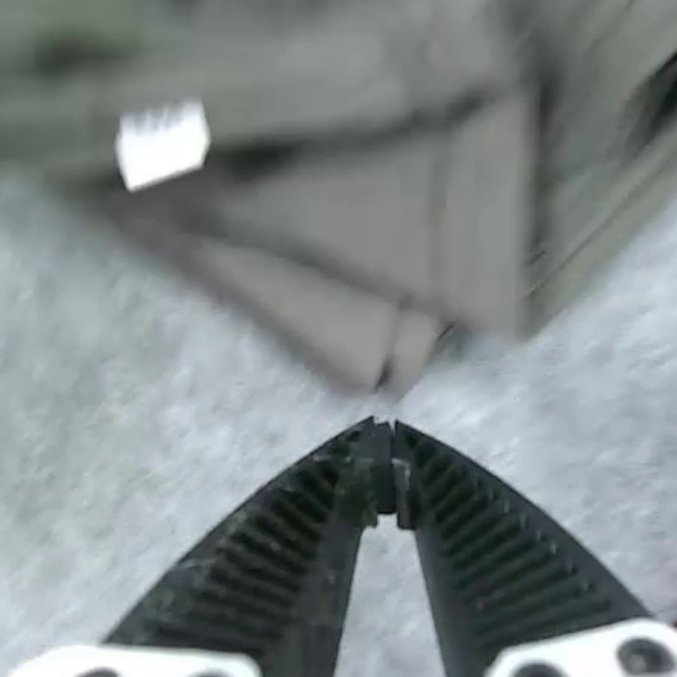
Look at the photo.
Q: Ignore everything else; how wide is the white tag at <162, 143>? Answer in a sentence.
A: I'd put it at 2.2 cm.
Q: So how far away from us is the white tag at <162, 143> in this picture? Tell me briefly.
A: Close to 16.9 cm.
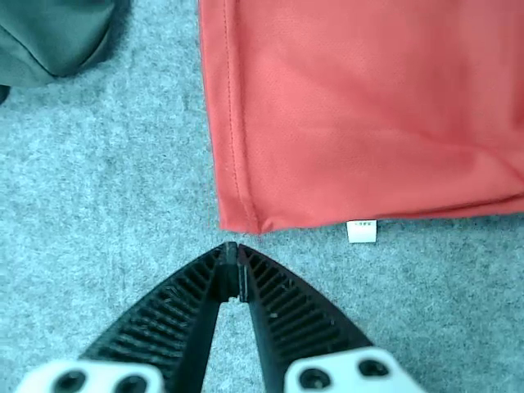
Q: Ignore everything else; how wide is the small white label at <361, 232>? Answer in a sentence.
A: I'd put it at 1.6 cm.
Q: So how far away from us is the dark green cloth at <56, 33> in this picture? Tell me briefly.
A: Close to 17.7 cm.
